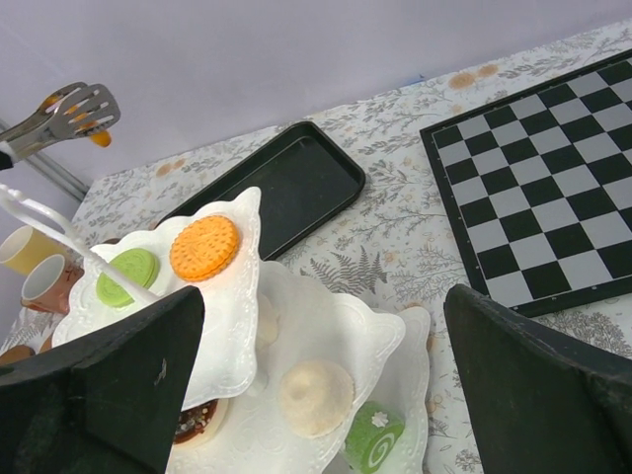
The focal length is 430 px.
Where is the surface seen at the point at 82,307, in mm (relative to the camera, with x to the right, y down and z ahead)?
(-160, 48, 294)

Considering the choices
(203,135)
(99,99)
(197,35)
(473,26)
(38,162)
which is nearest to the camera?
(99,99)

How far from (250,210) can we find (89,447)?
0.688 ft

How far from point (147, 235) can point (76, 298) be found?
0.212 ft

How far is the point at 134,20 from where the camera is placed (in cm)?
68.9

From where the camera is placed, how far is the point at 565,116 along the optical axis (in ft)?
1.696

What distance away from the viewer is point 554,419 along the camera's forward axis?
0.078 metres

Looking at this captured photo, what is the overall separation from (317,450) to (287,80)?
62.5cm

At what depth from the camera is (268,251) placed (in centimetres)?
62.8

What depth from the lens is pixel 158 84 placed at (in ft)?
2.576

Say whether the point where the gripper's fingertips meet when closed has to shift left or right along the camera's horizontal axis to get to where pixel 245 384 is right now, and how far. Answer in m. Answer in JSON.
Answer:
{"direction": "left", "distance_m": 0.035}

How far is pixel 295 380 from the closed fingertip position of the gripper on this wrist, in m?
0.172

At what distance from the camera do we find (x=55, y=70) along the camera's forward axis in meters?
0.780

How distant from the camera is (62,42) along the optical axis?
2.401 ft

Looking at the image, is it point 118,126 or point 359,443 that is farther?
point 118,126

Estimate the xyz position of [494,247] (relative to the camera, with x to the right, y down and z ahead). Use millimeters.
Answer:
(192, 11, 455)

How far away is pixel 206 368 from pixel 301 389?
0.095 m

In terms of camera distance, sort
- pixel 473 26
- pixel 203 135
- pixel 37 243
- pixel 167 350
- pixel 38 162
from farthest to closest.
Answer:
pixel 38 162 → pixel 203 135 → pixel 37 243 → pixel 473 26 → pixel 167 350

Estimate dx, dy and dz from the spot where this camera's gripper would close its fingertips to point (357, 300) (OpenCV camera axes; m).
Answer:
(0.031, 0.031, 0.195)

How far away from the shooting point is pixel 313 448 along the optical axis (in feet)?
0.971

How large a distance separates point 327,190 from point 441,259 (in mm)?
224

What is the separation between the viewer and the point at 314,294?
367 millimetres

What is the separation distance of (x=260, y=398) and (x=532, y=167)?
0.396 m

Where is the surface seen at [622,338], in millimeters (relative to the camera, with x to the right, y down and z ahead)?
(274, 91, 371)

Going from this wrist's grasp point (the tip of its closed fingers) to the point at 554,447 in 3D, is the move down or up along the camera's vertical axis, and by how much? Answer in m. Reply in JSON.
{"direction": "down", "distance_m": 0.020}

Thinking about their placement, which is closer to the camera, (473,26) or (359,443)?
(359,443)

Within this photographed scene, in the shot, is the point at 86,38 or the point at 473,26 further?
the point at 86,38
